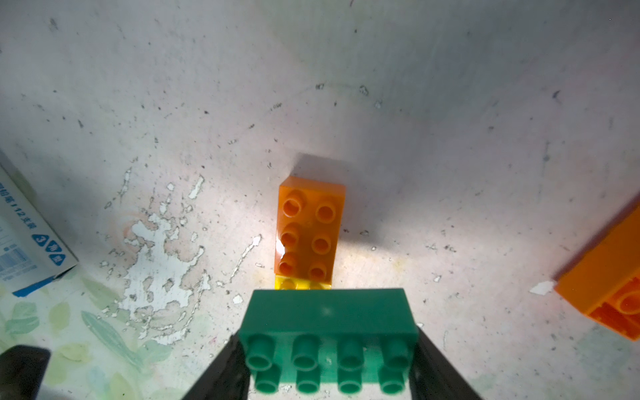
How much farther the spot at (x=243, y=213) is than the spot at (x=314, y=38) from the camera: 3 cm.
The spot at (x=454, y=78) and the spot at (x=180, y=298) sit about 22 cm from each other.
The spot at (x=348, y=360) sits 8 cm from the camera.
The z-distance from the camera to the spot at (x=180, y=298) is 17 cm.
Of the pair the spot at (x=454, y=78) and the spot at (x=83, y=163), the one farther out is the spot at (x=83, y=163).
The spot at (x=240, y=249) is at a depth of 15 cm.
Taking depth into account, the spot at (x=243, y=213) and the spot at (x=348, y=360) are 10 cm apart.
